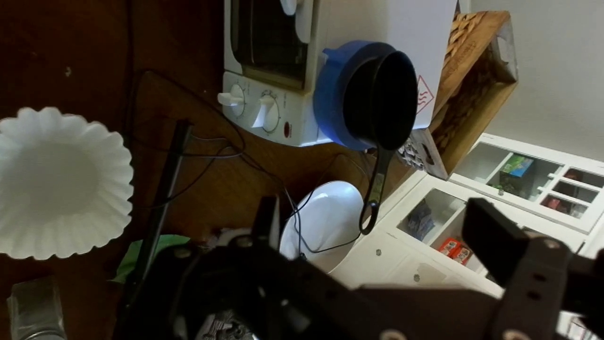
hey which is further back, the point at column 395, row 278 or the wooden basket at column 472, row 94
point at column 395, row 278

If you measured from the camera, would the point at column 507, row 117 or the point at column 45, row 209 be closer?
point at column 45, row 209

what is distance of the point at column 444, row 256 to the camera
Use meters. Roughly is fine. Leave out the unit.
1.8

What's the distance to the point at column 263, row 140 from the camera position? Use meters. Roughly is fine. Leave out the unit.
0.6

Estimate how far from the lens the point at column 450, row 223 is. Use meters. Roughly is fine. Leave out the unit.
2.1

How far apart are the wooden basket at column 472, row 94 and the point at column 507, row 117 in real space, point to point? Use meters. Roughly is fine. Leave out the unit.
1.6

